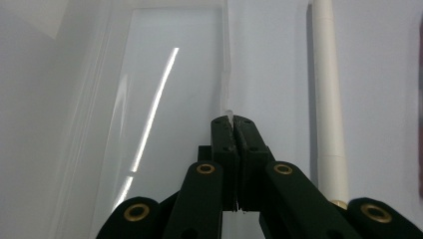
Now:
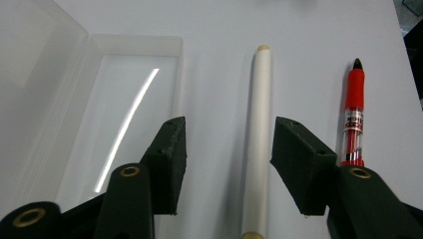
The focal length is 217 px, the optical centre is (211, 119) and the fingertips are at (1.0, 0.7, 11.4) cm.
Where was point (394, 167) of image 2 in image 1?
out of view
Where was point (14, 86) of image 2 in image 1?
[44, 36]
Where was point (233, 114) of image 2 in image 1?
[292, 72]
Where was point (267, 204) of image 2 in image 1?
[343, 169]
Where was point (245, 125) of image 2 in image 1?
[308, 85]
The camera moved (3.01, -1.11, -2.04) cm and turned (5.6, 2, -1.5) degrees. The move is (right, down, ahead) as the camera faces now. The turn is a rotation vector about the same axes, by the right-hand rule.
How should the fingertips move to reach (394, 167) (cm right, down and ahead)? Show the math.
In image 1: out of view, so can't triangulate
Depth: about 14.5 cm
Right of the camera: about 12.4 cm
Down from the camera: about 3.3 cm
Offset = (right, down, depth) - fingertips = (12.4, 3.3, 14.5) - (1.0, 0.7, 11.4) = (11.4, 2.6, 3.1) cm
Would the fingertips close on that exact spot? no
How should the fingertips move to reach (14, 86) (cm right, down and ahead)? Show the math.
In image 1: (44, 36)
Lens distortion: small
Without the rotation = (44, 36) rotated by (-5.6, -2, 1.5) degrees = (39, 53)
Shift in y = 53 - 86 = -33 px
Pixels from centre = 53 - 119 = -66 px
Depth = (focal length * move down - pixels from centre * move ahead) / shift = (217 * (-1.11) - (-66) * (-2.04)) / (-33) = (-240.87 - 134.64) / (-33) = -375.51 / (-33) = 11.4 cm
Right of the camera: about -10.5 cm
Down from the camera: about -1.8 cm
Offset = (right, down, depth) - fingertips = (-10.5, -1.8, 11.4) - (1.0, 0.7, 11.4) = (-11.5, -2.5, 0.0) cm
Would the fingertips close on that exact spot? no
